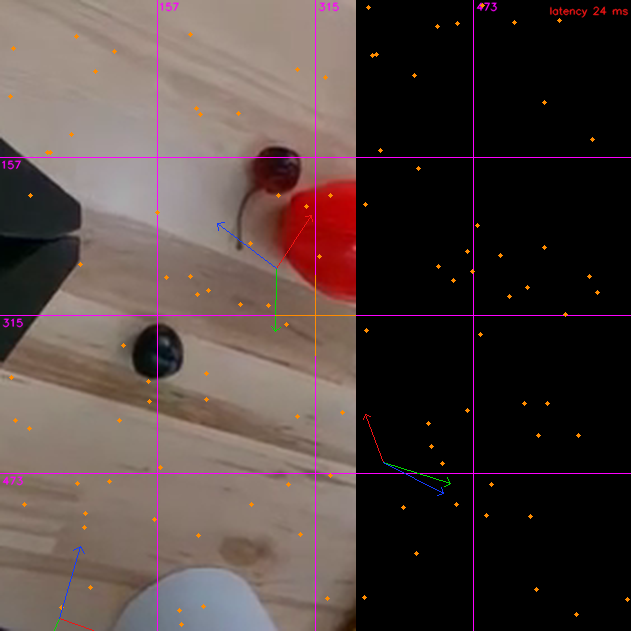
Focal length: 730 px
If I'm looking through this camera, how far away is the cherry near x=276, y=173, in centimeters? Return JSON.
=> {"estimate_cm": 33.1}
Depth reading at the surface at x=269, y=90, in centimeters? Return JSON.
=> {"estimate_cm": 33.2}
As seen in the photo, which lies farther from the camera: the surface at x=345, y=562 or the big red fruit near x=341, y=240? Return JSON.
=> {"estimate": "surface at x=345, y=562"}
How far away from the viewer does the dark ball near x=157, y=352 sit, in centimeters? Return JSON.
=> {"estimate_cm": 34.6}
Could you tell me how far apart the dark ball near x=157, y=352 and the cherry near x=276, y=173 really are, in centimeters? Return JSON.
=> {"estimate_cm": 10.0}
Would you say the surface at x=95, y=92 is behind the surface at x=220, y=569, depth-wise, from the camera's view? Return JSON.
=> {"estimate": false}
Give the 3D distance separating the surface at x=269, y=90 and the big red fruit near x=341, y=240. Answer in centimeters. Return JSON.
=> {"estimate_cm": 7.8}
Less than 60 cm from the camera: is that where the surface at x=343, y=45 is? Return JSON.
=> {"estimate": true}
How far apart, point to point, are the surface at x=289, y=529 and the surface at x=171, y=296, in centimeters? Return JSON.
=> {"estimate_cm": 17.0}
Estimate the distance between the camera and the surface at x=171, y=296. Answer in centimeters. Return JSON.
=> {"estimate_cm": 35.9}
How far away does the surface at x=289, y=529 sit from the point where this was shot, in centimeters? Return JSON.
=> {"estimate_cm": 44.6}
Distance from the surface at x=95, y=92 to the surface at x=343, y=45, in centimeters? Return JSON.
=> {"estimate_cm": 12.5}
